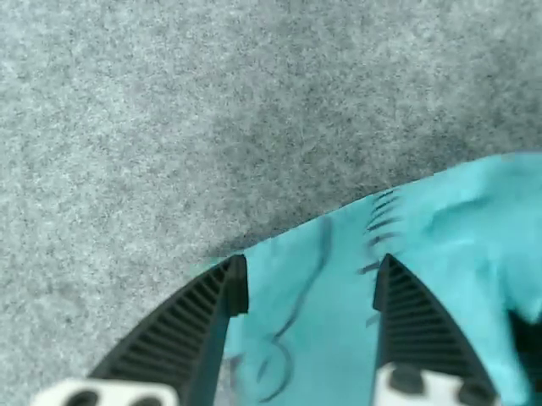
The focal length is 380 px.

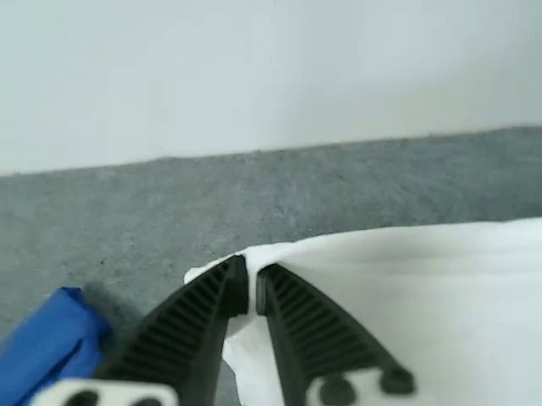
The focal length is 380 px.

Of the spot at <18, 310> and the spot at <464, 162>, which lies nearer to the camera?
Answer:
It's the spot at <18, 310>.
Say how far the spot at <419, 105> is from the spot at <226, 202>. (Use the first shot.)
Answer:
I'd say 10.5 cm.
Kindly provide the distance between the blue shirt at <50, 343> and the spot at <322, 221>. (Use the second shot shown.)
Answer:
Somewhere around 26.2 cm.
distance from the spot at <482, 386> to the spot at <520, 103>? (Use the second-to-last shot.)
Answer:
Looks like 16.1 cm.
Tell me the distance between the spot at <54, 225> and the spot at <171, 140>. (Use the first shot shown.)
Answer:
The distance is about 7.0 cm.
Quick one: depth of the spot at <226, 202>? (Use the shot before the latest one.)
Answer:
I'd say 18.5 cm.
